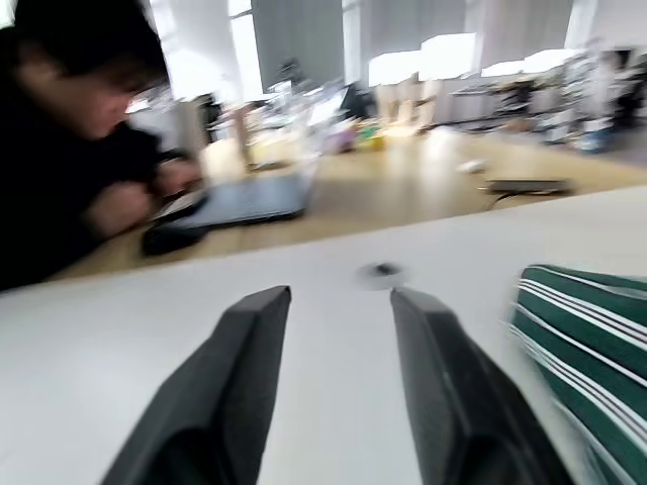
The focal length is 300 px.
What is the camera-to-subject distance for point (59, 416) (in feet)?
0.732

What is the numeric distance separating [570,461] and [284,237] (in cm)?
37.9

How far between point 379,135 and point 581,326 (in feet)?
2.898

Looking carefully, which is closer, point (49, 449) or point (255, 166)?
point (49, 449)

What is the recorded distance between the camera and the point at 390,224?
17.86 inches

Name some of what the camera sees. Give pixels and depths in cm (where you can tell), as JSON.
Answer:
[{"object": "laptop", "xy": [243, 202]}, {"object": "shirt", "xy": [586, 323], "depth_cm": 16.9}]

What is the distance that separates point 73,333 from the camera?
30.2cm

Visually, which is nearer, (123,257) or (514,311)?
(514,311)

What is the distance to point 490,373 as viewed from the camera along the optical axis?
0.201ft

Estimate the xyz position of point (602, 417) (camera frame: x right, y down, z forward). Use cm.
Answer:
(13.7, 7.8, 15.2)

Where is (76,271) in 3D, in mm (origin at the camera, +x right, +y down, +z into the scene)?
(-357, 11, 431)

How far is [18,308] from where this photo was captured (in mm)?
349

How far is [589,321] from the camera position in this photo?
168 mm

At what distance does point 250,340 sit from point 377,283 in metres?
0.271

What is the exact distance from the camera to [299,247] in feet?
1.360

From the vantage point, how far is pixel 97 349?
28.2 centimetres

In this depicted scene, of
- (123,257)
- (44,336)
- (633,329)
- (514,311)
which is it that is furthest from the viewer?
(123,257)

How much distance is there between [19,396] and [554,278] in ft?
1.344
